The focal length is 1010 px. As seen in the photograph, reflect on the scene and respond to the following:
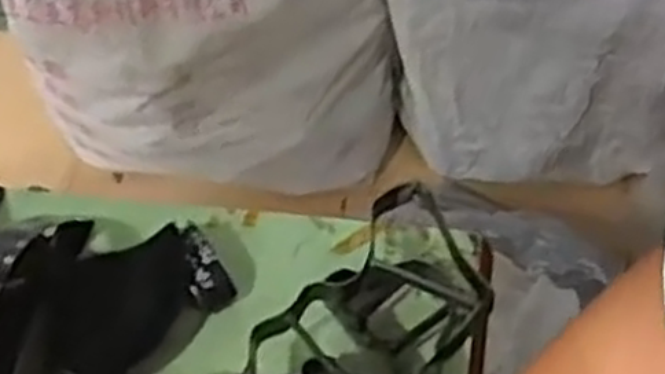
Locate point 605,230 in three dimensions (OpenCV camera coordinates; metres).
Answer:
(0.466, 0.075, 1.689)

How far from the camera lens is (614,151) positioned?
1756mm

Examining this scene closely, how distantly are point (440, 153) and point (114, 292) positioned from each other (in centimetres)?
96.0

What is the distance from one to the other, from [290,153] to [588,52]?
0.549 m

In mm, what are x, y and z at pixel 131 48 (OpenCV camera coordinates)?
(-296, -207, 1530)

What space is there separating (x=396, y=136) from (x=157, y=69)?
0.499 metres

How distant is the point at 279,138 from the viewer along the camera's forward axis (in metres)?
1.743

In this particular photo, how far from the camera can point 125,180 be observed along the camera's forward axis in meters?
1.914

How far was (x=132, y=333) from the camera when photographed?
2.927 feet

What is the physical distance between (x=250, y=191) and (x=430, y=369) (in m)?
1.142

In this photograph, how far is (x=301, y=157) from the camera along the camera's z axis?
1.802 metres

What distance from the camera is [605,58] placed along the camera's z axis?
5.537 ft

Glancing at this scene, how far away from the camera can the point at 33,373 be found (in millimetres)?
847

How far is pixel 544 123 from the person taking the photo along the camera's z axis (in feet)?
5.760

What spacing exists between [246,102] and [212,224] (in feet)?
2.464

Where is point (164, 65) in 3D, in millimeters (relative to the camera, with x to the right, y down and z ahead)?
(-251, -185, 1551)

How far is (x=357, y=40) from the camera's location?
5.404ft

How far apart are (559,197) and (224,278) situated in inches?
41.10
